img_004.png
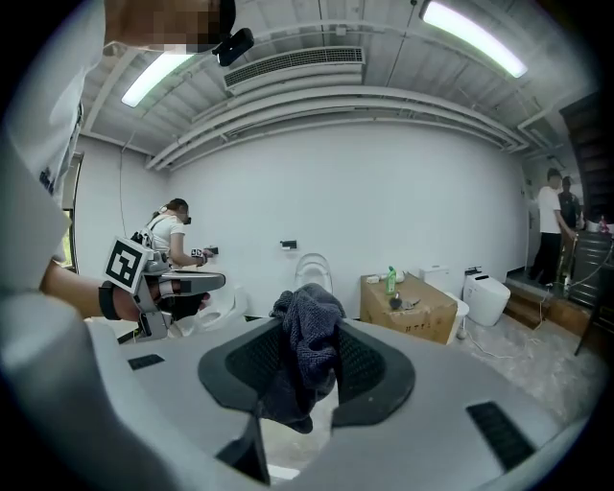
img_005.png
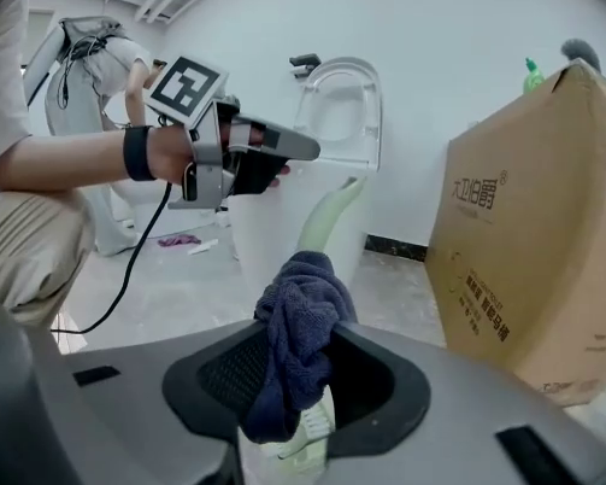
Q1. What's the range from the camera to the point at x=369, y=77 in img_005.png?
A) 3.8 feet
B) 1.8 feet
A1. B) 1.8 feet

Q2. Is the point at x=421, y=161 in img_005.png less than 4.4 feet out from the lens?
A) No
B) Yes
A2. B) Yes

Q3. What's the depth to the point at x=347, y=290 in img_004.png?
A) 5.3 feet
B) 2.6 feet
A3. A) 5.3 feet

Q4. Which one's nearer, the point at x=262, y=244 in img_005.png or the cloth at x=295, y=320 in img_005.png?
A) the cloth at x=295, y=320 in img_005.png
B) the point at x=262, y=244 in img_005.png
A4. A) the cloth at x=295, y=320 in img_005.png

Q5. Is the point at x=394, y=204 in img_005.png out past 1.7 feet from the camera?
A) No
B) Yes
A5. B) Yes

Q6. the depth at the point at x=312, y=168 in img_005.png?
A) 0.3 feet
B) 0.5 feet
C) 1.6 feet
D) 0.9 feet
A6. D) 0.9 feet

